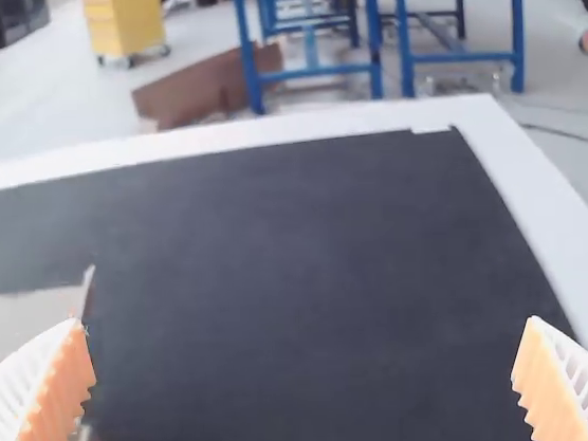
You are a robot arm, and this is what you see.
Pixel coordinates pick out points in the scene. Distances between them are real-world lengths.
How distant is the point at (x=320, y=268) from the point at (x=353, y=325)? No need to be exact. Don't use digits.
Eleven centimetres
I'd like the distance from the camera to the point at (x=320, y=268). No need to be exact. Don't use digits.
Sixty-five centimetres
Depth reading at the point at (x=258, y=52)? No need to be exact. Don't use digits.
Three hundred forty-five centimetres
Give the 3D distance separating the point at (x=208, y=240) and the point at (x=258, y=52). No need to be exact. Don't use digits.
Two hundred ninety-two centimetres
What's the distance to the point at (x=447, y=381) from the camera position? No need to be exact. Don't use digits.
Forty-eight centimetres
In this picture, how far from the camera is the point at (x=208, y=240)? No need to be exact. Don't use digits.
Seventy-four centimetres
